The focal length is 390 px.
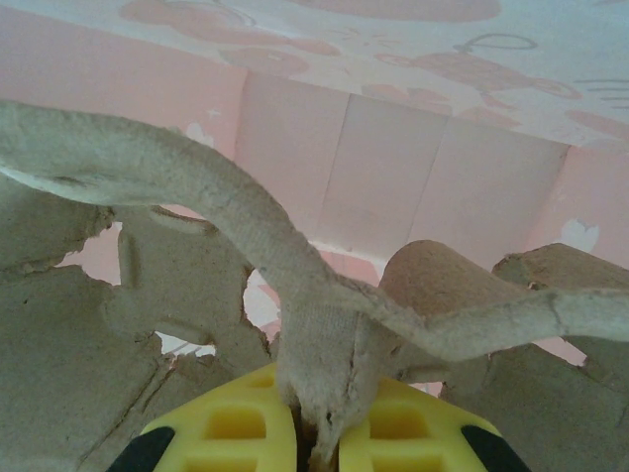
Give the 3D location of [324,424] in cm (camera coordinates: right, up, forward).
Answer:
(0.2, -3.0, 6.1)

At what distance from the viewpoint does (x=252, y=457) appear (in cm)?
5.6

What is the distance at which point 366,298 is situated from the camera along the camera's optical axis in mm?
62

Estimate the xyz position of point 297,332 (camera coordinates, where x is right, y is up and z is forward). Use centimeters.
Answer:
(-0.3, -1.6, 6.4)

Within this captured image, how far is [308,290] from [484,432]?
0.035 meters

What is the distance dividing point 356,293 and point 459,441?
27 millimetres

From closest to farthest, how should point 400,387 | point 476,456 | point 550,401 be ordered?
point 476,456 < point 400,387 < point 550,401

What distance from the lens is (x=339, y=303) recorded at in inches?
2.45

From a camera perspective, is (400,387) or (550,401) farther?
(550,401)

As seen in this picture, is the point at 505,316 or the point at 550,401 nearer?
the point at 505,316

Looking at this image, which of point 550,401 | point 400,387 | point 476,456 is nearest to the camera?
point 476,456

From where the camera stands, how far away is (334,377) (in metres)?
0.063

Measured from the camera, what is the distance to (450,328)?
0.206ft

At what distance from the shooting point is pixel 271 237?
0.060 metres

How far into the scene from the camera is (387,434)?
0.070 metres

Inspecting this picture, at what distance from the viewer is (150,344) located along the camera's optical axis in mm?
125

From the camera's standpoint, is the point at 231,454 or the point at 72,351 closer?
the point at 231,454

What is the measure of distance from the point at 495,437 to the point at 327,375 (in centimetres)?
2.8

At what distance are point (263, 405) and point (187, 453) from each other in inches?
0.65

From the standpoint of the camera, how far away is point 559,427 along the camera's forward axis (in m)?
0.108

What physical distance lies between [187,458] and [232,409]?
0.014 metres

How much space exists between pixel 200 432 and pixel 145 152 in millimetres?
45

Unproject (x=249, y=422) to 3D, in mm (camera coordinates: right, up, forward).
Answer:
(-12, -34, 70)
